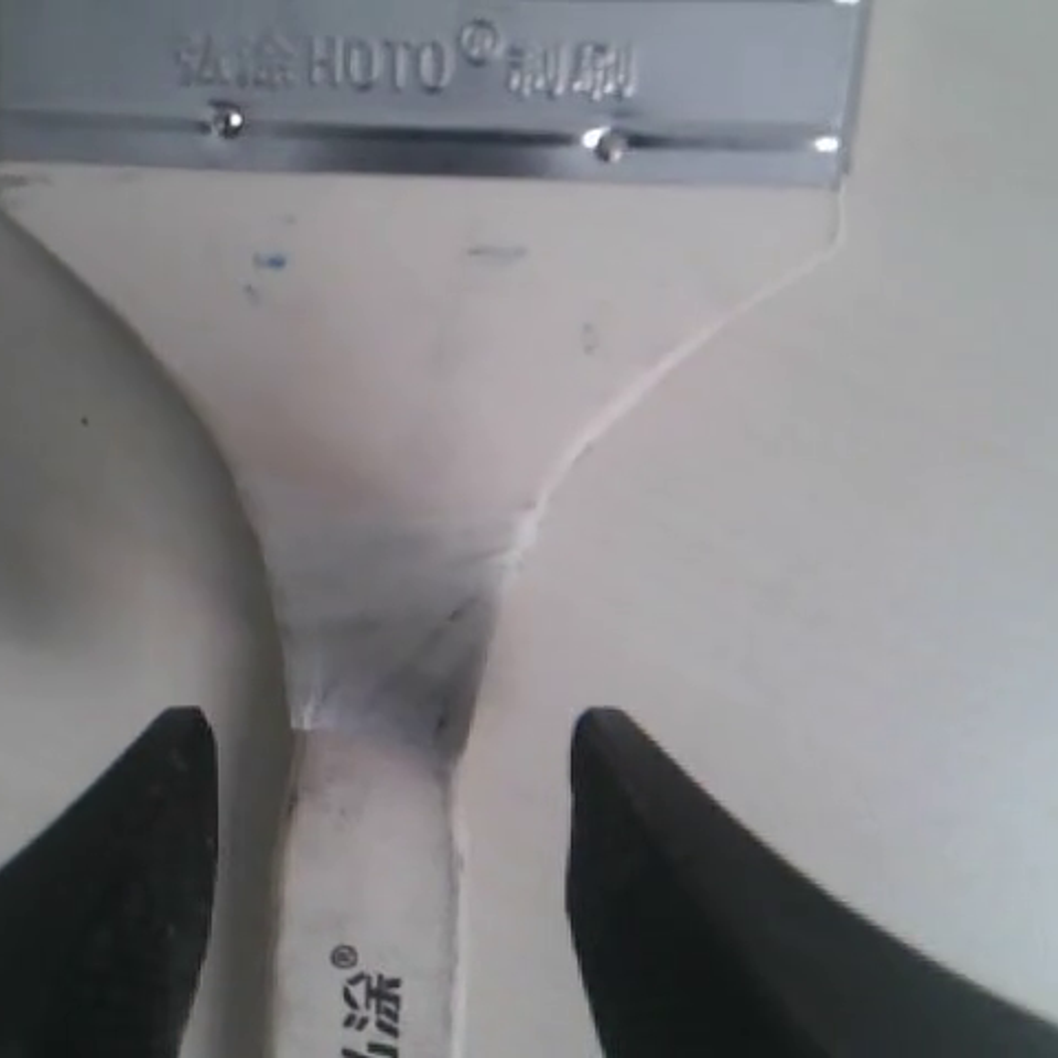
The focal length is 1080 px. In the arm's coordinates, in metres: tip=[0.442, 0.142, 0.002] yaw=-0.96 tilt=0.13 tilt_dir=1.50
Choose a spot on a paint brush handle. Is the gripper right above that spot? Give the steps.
Paint brush handle: at (371, 887)
Going straight down, the gripper lands at: (397, 700)
Offset right in the picture ≈ -0.002 m
Offset up in the picture ≈ -0.024 m
Picture right, in the arm's axes = (cos(yaw), sin(yaw)) = (cos(-0.96), sin(-0.96)) = (0.574, -0.819)
Picture up, in the arm's axes = (-sin(yaw), cos(yaw)) = (0.819, 0.574)
Move = offset right · picture right + offset up · picture up = -0.002 · (0.574, -0.819) + (-0.024) · (0.819, 0.574) = (-0.021, -0.012) m
Target = tip + move = (0.442, 0.142) + (-0.021, -0.012) = (0.421, 0.130) m
Length of the move = √((-0.021)² + (-0.012)²) = 0.024 m
Lined up (within 0.02 m)? 0.024 ≥ 0.02, so no
